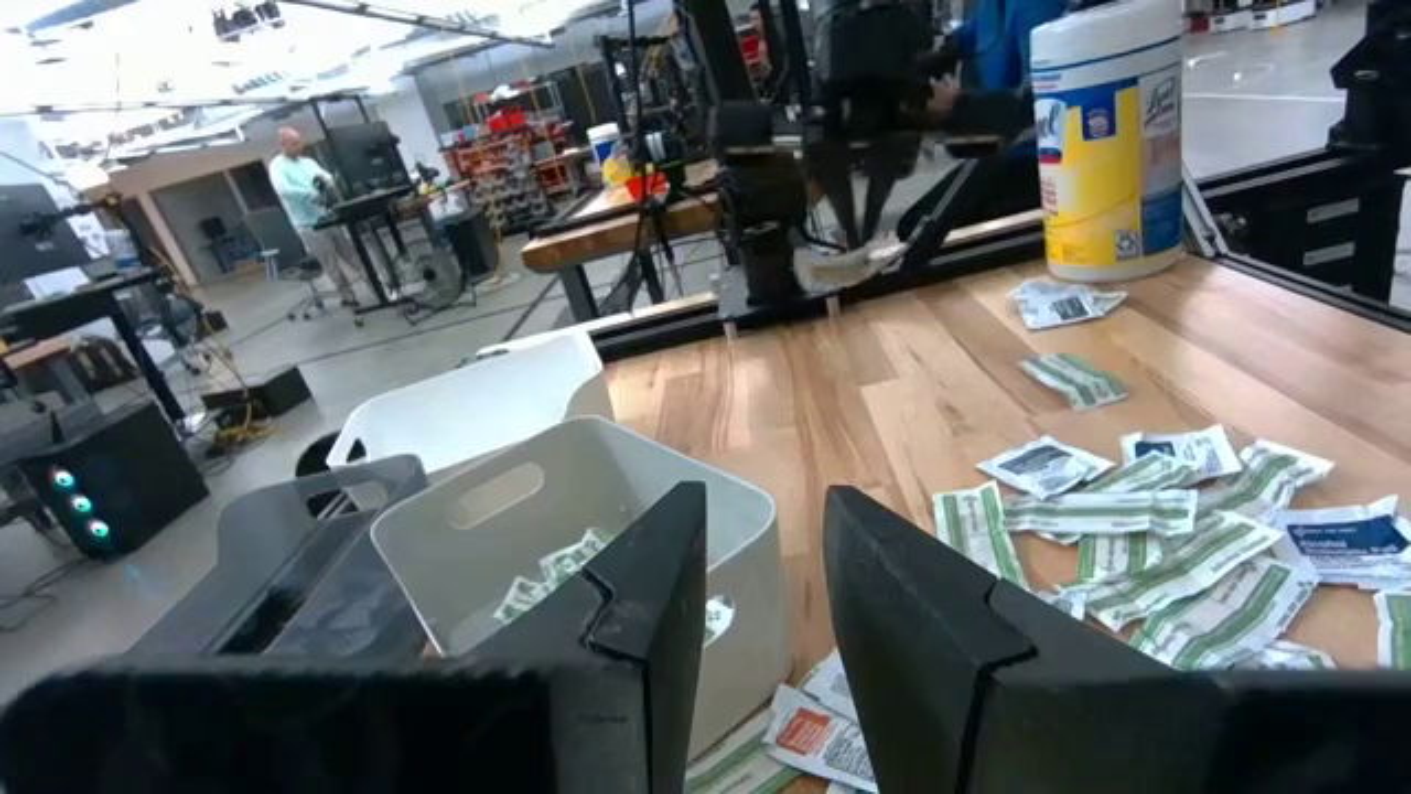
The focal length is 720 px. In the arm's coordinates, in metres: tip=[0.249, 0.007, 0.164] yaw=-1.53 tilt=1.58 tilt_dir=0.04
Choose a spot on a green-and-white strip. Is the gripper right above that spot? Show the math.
Green-and-white strip: at (1213, 629)
Where the gripper would land: below the image
Gap right in the image ≈ 0.140 m
Gap up in the image ≈ 0.121 m
Image right, in the arm's axes = (cos(yaw), sin(yaw)) = (cos(-1.53), sin(-1.53)) = (0.041, -0.999)
Image up, in the arm's axes = (-sin(yaw), cos(yaw)) = (0.999, 0.041)
Move = gap right × image right + gap up × image up = 0.140 × (0.041, -0.999) + 0.121 × (0.999, 0.041) = (0.127, -0.135) m
New position = tip + move = (0.249, 0.007) + (0.127, -0.135) = (0.376, -0.128) m
Distance to move = √(0.127² + (-0.135)²) = 0.185 m
Lined up (within 0.02 m)? 0.185 ≥ 0.02, so no
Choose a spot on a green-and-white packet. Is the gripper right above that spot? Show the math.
Green-and-white packet: at (1231, 539)
Where the gripper would land: below the image
Gap right in the image ≈ 0.175 m
Gap up in the image ≈ 0.164 m
Image right, in the arm's axes = (cos(yaw), sin(yaw)) = (cos(-1.53), sin(-1.53)) = (0.041, -0.999)
Image up, in the arm's axes = (-sin(yaw), cos(yaw)) = (0.999, 0.041)
Move = gap right × image right + gap up × image up = 0.175 × (0.041, -0.999) + 0.164 × (0.999, 0.041) = (0.171, -0.168) m
New position = tip + move = (0.249, 0.007) + (0.171, -0.168) = (0.420, -0.161) m
Distance to move = √(0.171² + (-0.168)²) = 0.240 m
Lined up (within 0.02 m)? 0.240 ≥ 0.02, so no
